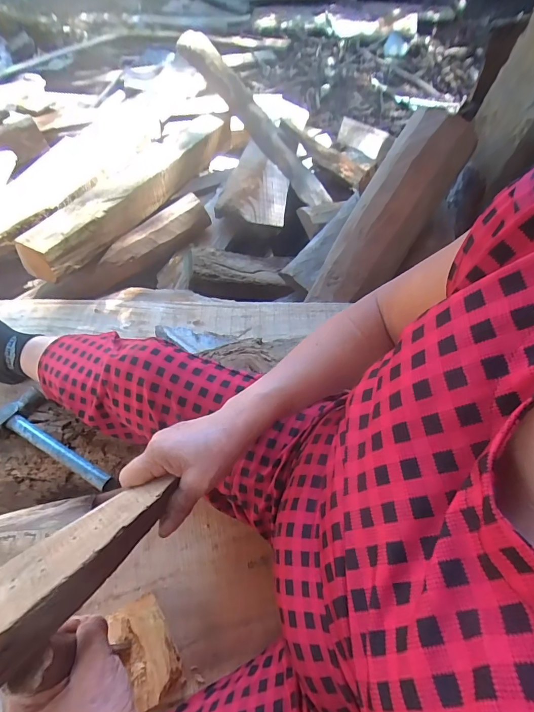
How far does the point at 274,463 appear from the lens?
429mm

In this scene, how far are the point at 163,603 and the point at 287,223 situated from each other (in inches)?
38.91

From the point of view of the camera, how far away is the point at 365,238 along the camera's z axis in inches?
32.14

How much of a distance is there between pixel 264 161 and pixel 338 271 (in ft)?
2.22

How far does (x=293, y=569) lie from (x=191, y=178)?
1.27 m

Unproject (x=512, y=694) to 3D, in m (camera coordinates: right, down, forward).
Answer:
(0.091, 0.125, 0.141)

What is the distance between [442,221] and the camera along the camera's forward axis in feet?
3.24

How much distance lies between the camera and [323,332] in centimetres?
38.5

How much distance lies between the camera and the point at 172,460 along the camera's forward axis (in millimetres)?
323

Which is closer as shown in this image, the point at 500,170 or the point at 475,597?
the point at 475,597

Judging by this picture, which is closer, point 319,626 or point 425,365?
point 425,365

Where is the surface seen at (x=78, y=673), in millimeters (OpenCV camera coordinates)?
(-136, 230, 275)

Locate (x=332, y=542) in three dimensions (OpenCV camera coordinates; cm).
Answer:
(4.5, 12.9, 26.4)

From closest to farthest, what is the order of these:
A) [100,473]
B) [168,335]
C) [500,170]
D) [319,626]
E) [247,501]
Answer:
[319,626] < [247,501] < [100,473] < [168,335] < [500,170]

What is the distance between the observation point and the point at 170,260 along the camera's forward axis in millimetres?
1084

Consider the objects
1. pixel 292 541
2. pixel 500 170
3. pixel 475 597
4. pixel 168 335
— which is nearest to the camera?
pixel 475 597

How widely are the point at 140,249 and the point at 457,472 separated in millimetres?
1037

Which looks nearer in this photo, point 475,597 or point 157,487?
point 475,597

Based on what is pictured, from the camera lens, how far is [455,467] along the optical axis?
0.20 meters

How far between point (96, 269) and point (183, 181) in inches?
17.00

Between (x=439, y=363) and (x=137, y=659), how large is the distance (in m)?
0.48

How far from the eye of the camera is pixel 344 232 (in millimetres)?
839

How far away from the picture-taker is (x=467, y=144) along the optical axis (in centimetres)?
77.0
